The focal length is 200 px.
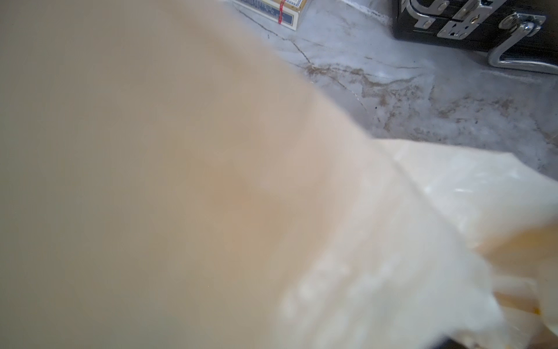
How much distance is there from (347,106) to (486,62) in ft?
0.534

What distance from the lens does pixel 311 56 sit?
195 millimetres

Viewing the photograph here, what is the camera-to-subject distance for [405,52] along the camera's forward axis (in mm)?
202

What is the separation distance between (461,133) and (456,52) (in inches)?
3.41

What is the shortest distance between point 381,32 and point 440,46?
0.210 ft

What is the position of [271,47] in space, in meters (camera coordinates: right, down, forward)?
(-0.004, -0.123, 0.193)

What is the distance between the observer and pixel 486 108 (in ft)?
0.644

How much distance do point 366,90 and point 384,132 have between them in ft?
0.142

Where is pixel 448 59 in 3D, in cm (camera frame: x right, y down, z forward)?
(18.0, -11.9, 20.4)

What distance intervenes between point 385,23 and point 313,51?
3.39 inches

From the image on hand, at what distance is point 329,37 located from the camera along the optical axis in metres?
0.200

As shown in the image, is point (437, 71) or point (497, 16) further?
point (437, 71)

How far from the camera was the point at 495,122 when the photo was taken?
194mm

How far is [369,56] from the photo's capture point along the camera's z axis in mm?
199

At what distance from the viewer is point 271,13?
19.3 cm

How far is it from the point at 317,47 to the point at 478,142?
0.588 feet

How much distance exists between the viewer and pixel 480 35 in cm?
17.7

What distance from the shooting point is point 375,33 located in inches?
8.06

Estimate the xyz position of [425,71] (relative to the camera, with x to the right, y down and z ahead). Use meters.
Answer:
(0.154, -0.105, 0.200)
